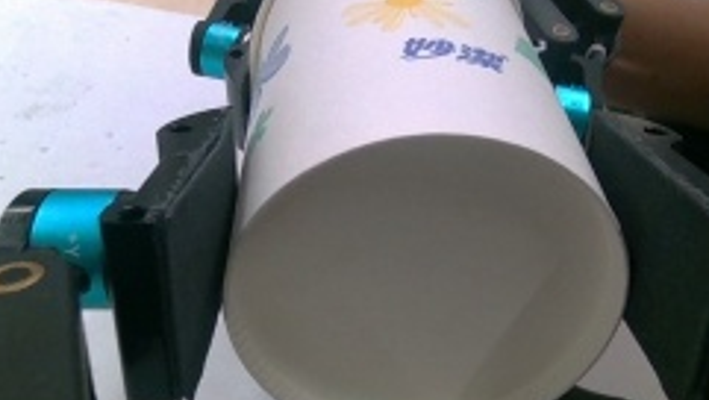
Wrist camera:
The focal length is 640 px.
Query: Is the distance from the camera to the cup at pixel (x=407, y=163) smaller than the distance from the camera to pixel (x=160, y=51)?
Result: Yes
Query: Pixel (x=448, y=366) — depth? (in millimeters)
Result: 91 mm
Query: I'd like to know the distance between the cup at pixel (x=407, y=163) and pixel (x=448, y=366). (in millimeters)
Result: 31 mm
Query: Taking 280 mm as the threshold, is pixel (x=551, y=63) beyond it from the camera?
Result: No
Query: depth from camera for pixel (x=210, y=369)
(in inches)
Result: 9.3 in
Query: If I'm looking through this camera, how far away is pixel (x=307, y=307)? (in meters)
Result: 0.085 m
